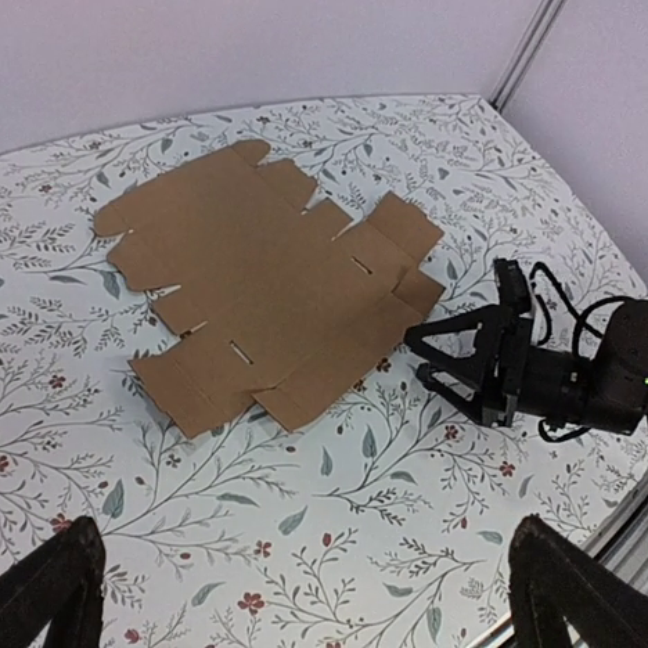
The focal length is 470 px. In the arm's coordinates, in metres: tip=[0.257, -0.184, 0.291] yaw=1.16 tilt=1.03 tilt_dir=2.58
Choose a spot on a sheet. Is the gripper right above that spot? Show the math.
Sheet: at (310, 591)
Where the gripper would land: (220, 570)
Gap right in the image ≈ 0.073 m
Gap up in the image ≈ -0.016 m
Image right, in the arm's axes = (cos(yaw), sin(yaw)) = (cos(1.16), sin(1.16)) = (0.399, 0.917)
Image up, in the arm's axes = (-sin(yaw), cos(yaw)) = (-0.917, 0.399)
Move = gap right × image right + gap up × image up = 0.073 × (0.399, 0.917) + (-0.016) × (-0.917, 0.399) = (0.044, 0.061) m
Goal = tip + move = (0.257, -0.184) + (0.044, 0.061) = (0.301, -0.123) m
Length of the move = √(0.044² + 0.061²) = 0.075 m
Lined up (within 0.02 m)? 0.075 ≥ 0.02, so no
